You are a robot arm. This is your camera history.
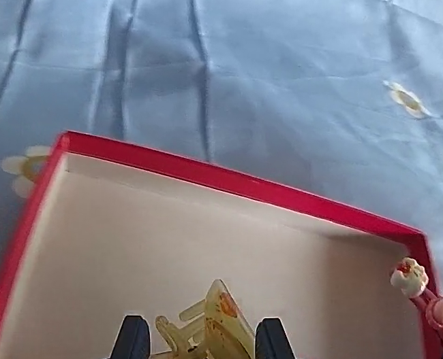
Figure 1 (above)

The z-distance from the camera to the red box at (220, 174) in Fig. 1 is 21.2 cm.
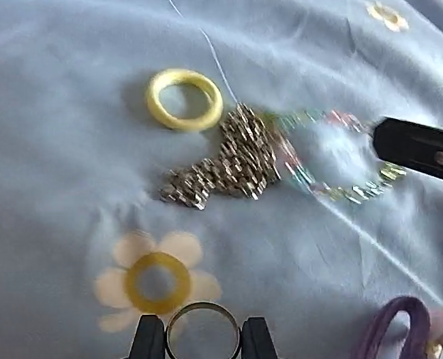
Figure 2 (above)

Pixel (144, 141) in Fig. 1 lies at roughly 25.4 cm from the camera.
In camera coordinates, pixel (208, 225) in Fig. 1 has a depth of 21.5 cm.
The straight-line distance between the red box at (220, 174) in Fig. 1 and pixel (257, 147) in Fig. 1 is 6.2 cm.
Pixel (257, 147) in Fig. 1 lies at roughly 26.6 cm from the camera.
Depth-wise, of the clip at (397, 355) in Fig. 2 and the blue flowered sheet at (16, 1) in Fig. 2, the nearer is the clip.
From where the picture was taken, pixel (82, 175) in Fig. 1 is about 20.5 cm away.
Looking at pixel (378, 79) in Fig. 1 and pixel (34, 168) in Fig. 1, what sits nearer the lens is pixel (34, 168) in Fig. 1.
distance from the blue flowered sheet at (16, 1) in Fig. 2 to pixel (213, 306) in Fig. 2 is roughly 20.8 cm
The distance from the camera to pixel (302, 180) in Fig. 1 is 26.2 cm.
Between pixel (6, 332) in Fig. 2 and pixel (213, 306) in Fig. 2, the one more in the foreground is pixel (6, 332) in Fig. 2.
